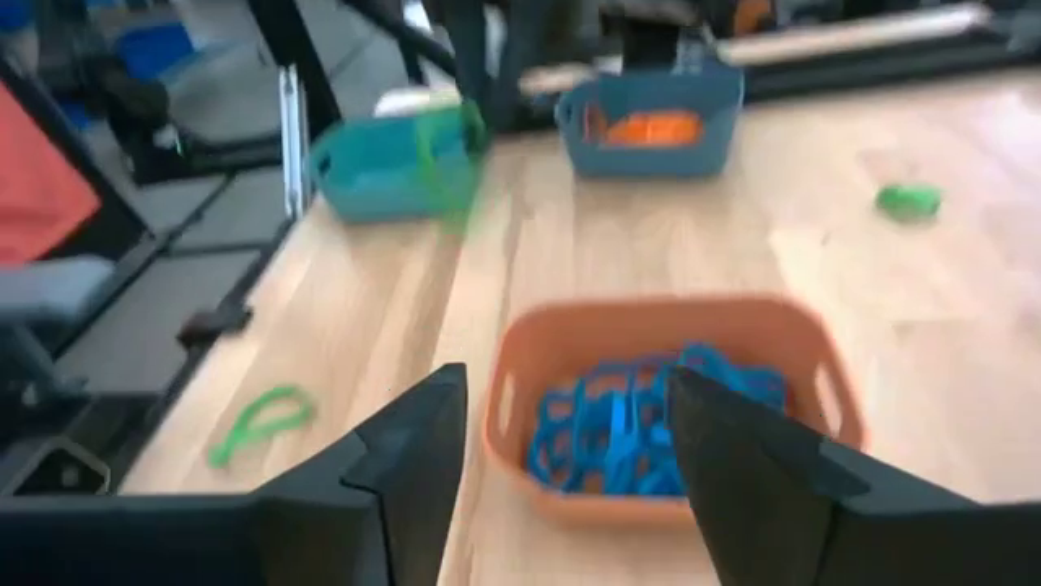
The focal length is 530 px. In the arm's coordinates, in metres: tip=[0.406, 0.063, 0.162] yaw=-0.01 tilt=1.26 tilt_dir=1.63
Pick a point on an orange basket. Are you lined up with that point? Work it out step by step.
Orange basket: pixel (561, 339)
Going straight down, the gripper lands: below the picture
Offset right in the picture ≈ -0.014 m
Offset up in the picture ≈ 0.135 m
Picture right, in the arm's axes = (cos(yaw), sin(yaw)) = (cos(-0.01), sin(-0.01)) = (1.000, -0.010)
Picture up, in the arm's axes = (-sin(yaw), cos(yaw)) = (0.010, 1.000)
Move = offset right * picture right + offset up * picture up = -0.014 * (1.000, -0.010) + 0.135 * (0.010, 1.000) = (-0.013, 0.135) m
Goal = tip + move = (0.406, 0.063) + (-0.013, 0.135) = (0.393, 0.198) m
Length of the move = sqrt((-0.013)^2 + 0.135^2) = 0.136 m
Lined up (within 0.02 m)? 0.136 >= 0.02, so no
